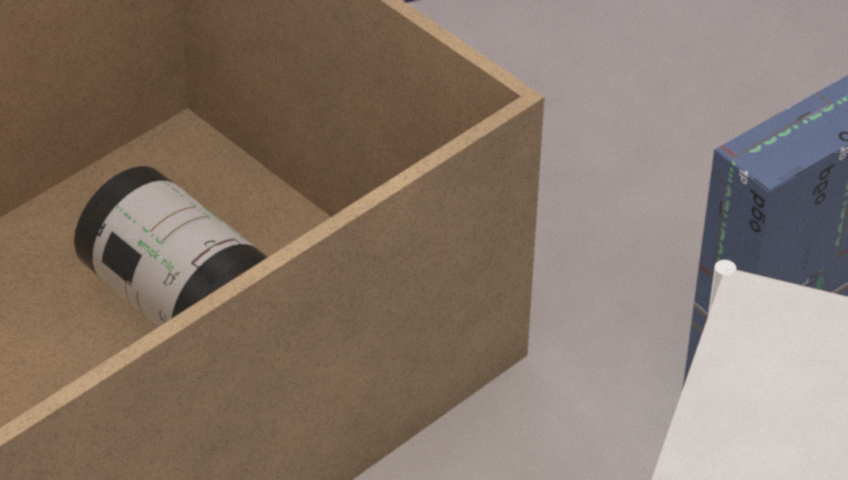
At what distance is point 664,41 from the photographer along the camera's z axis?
140.8 cm

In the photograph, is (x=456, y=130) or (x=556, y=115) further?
(x=556, y=115)

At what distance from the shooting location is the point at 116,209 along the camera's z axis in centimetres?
121.8

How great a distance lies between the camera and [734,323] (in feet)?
3.128

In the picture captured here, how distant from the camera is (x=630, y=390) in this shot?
47.98 inches

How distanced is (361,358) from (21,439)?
0.199 m

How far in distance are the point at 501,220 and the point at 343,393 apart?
10.8 centimetres

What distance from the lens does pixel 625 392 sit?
1.218 metres

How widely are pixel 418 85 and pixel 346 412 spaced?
0.159m

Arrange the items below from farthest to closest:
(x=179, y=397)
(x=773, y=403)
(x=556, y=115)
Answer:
(x=556, y=115), (x=179, y=397), (x=773, y=403)

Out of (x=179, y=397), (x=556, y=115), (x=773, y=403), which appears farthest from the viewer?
(x=556, y=115)

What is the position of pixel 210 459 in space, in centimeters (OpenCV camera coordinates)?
(-9.2, 9.5, 107.7)

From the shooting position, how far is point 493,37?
1.408 meters

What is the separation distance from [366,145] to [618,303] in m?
0.151

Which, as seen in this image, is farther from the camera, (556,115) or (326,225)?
(556,115)

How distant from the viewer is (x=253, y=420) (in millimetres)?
1085

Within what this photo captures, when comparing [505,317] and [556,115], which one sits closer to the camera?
[505,317]

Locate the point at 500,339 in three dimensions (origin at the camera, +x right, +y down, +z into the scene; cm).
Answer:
(3.7, 4.8, 120.6)

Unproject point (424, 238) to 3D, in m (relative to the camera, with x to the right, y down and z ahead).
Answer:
(0.000, -0.001, 1.106)

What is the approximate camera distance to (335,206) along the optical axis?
128.9 centimetres

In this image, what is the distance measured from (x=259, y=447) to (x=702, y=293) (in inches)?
8.72

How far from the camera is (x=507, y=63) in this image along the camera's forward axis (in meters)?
1.392

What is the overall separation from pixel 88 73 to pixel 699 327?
1.131 feet
